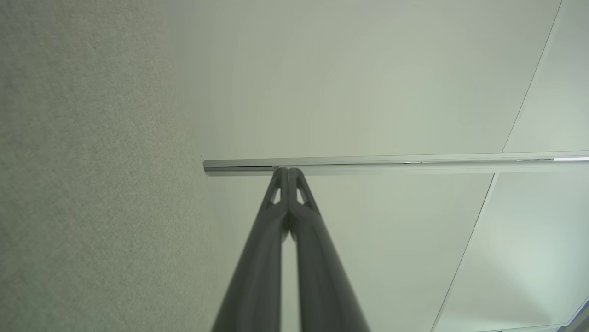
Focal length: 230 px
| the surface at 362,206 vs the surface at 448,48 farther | the surface at 362,206 |
